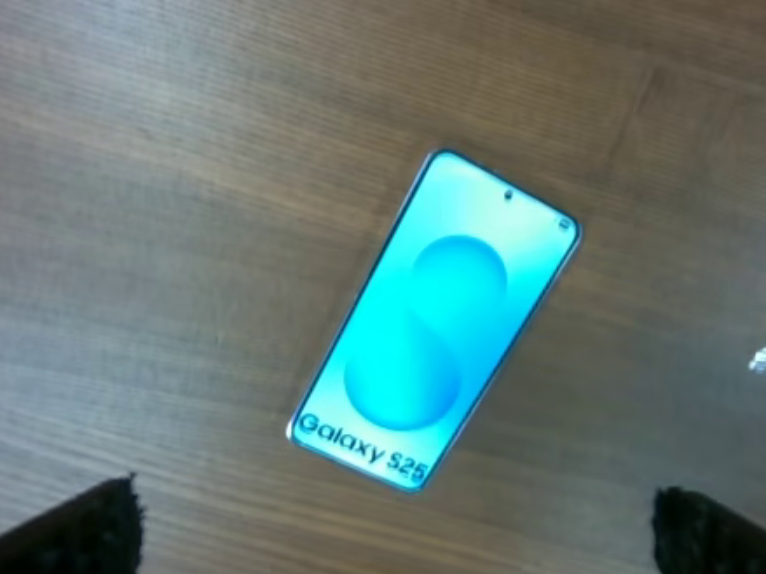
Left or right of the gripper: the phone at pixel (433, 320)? right
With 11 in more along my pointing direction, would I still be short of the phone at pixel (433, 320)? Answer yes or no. no
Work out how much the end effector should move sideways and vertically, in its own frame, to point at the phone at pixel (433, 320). 0.4 in to the right / 1.5 in down
